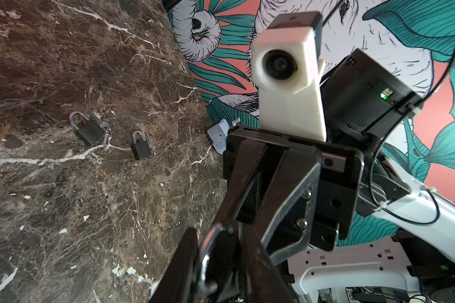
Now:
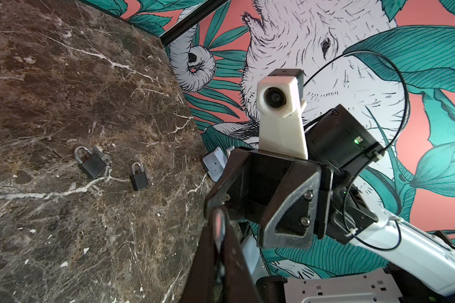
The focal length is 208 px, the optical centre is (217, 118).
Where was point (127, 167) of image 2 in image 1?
[127, 136]
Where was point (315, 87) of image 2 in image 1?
[329, 55]
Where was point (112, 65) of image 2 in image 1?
[109, 27]
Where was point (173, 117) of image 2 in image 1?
[176, 86]
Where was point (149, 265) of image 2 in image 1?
[152, 233]
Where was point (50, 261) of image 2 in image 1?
[47, 228]
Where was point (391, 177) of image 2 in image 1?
[404, 151]
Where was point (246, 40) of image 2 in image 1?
[255, 3]
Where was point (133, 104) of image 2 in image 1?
[132, 70]
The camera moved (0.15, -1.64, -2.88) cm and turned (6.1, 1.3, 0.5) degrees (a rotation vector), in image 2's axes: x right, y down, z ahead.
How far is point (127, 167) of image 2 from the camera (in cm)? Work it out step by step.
Same point in image 1: (127, 136)
Lens distortion: small
With the camera's turn undone = (127, 136) rotated by (-6.1, -1.3, -0.5) degrees = (120, 160)
Parallax in x = 120 - 127 = -7 px, too small to triangulate
Estimated depth: about 39.8 cm
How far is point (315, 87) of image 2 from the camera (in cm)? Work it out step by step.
Same point in image 1: (329, 55)
Lens distortion: small
With the camera's turn undone = (329, 55) rotated by (-6.1, -1.3, -0.5) degrees = (320, 78)
Parallax in y = 78 - 87 = -9 px, too small to triangulate
Estimated depth: about 65.9 cm
